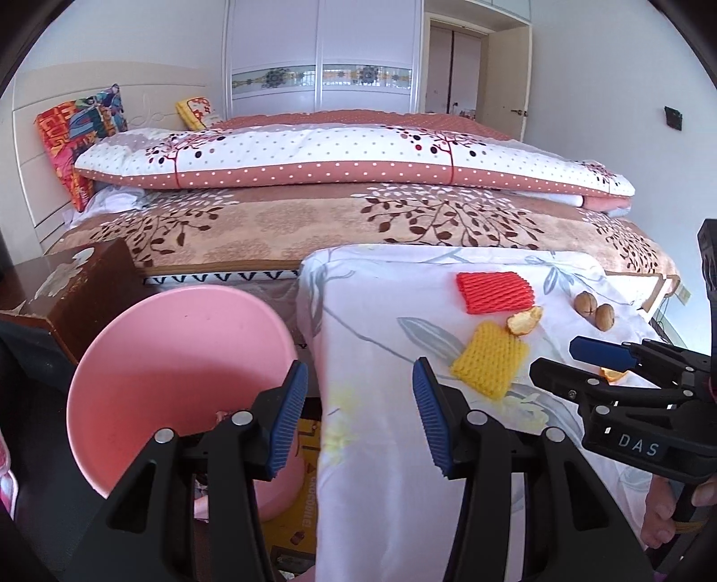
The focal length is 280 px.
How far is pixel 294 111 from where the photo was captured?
6.683 ft

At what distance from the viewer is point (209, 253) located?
36.1 centimetres

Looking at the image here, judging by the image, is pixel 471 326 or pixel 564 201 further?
pixel 564 201

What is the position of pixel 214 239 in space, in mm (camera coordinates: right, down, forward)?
(-228, -88, 385)

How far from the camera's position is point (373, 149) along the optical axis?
51.6 centimetres

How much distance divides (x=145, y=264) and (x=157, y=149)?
345 millimetres

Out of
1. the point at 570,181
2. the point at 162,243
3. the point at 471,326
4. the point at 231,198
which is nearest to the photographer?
the point at 471,326

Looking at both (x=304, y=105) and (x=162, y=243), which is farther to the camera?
(x=304, y=105)

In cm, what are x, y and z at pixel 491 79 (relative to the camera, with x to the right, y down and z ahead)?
(154.8, -253.2, 220.1)

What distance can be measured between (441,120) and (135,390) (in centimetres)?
172.5

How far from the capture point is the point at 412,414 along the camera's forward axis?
19.3cm

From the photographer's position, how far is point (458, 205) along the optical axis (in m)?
0.489

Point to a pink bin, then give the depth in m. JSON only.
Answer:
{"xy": [179, 376], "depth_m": 0.275}

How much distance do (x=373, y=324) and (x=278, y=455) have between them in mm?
204

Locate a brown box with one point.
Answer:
[85, 287]

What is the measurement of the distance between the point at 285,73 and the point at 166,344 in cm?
256.7

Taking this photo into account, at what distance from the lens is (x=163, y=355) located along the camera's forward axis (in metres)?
0.251

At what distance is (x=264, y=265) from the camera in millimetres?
369

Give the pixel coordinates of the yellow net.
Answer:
(491, 365)

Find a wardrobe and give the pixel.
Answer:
(323,54)

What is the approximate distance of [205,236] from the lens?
38.9 centimetres
